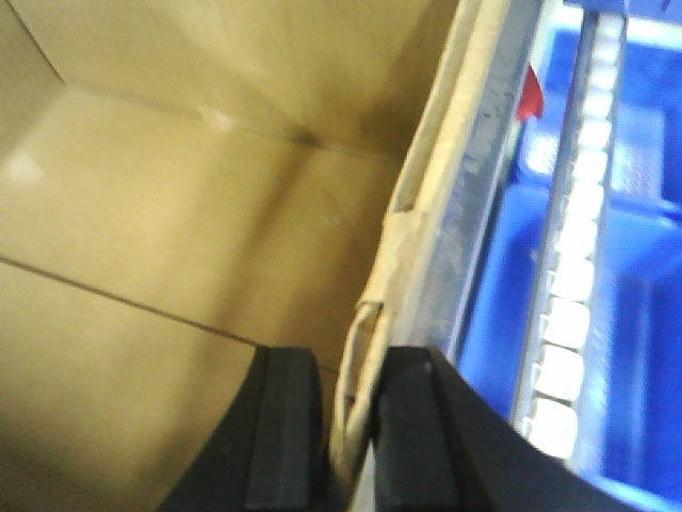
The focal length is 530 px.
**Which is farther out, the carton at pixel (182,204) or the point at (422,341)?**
carton at pixel (182,204)

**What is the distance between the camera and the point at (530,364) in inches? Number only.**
13.7

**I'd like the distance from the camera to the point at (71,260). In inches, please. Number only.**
12.9

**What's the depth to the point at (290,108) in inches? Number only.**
13.4

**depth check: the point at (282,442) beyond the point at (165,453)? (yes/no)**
no

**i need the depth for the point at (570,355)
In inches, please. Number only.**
13.8

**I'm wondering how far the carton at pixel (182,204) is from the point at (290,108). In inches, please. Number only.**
3.7

